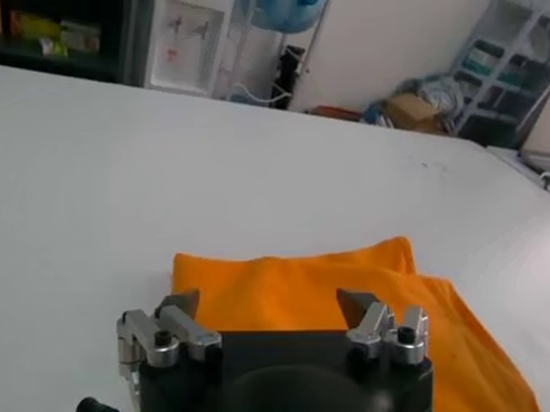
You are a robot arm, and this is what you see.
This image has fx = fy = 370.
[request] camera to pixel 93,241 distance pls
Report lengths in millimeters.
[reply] That's 292 millimeters.
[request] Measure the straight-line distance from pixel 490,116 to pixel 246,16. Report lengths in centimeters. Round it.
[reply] About 202 centimeters apart.
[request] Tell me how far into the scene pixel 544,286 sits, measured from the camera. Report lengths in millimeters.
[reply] That's 488 millimeters.
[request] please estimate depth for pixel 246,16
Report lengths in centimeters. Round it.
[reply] Roughly 153 centimeters from the viewpoint.
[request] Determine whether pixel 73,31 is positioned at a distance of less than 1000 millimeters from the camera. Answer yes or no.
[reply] no
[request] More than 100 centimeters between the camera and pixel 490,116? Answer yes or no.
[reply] yes
